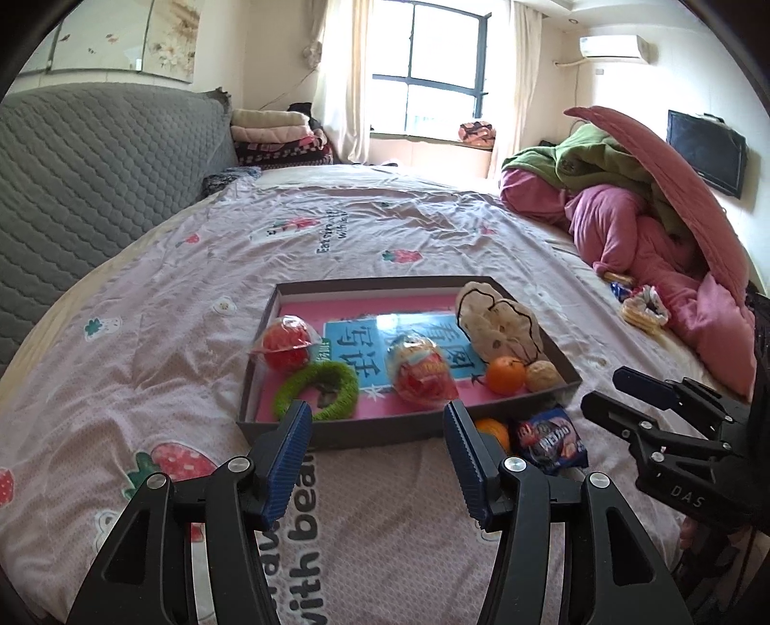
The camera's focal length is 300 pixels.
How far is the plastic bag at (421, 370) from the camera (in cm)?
24.3
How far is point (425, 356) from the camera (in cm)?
23.3
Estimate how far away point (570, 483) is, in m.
0.065
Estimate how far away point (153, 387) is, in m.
0.245
